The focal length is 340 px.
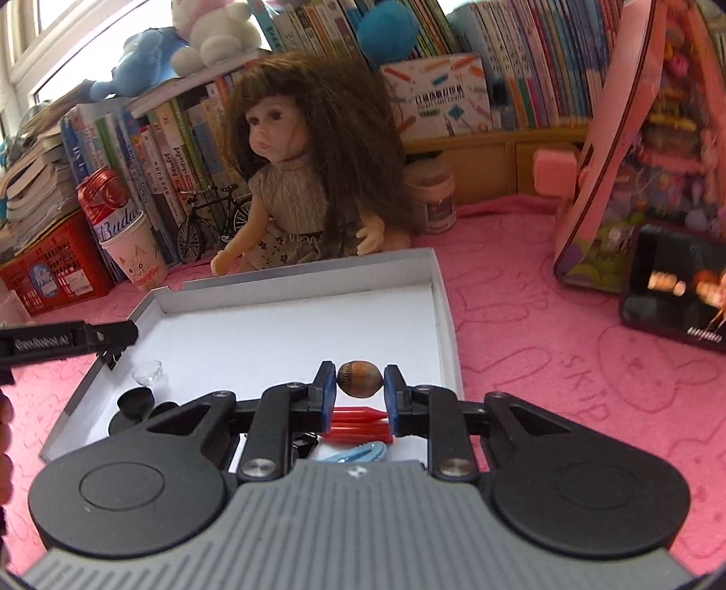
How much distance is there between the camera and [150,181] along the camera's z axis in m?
0.412

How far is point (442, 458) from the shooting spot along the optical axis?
2.37 inches

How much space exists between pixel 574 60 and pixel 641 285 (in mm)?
336

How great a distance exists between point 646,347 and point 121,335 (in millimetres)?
359

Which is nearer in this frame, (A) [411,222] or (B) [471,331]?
(B) [471,331]

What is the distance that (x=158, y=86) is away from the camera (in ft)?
1.131

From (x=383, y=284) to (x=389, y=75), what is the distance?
0.236m

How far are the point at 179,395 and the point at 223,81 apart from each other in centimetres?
36.8

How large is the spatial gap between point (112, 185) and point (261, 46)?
268mm

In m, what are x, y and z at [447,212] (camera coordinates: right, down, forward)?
(0.094, -0.083, 0.347)

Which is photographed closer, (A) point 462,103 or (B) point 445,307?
(B) point 445,307

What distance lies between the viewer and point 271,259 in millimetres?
370

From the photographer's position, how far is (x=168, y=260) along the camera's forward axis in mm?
461

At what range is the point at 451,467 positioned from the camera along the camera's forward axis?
57 mm

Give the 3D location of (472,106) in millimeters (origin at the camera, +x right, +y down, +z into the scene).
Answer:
(130, -211, 334)

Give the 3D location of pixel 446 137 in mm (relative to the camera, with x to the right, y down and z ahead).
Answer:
(101, -176, 355)

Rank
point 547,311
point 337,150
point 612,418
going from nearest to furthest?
point 612,418 < point 547,311 < point 337,150

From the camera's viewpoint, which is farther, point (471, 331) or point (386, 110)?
point (386, 110)

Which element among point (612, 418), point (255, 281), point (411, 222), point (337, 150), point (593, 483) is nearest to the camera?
point (593, 483)

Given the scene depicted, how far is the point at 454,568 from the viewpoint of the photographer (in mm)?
33

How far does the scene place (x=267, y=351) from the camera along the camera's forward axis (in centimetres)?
25.9

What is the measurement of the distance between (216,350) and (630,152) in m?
0.358

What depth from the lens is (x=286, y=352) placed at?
25.3 centimetres
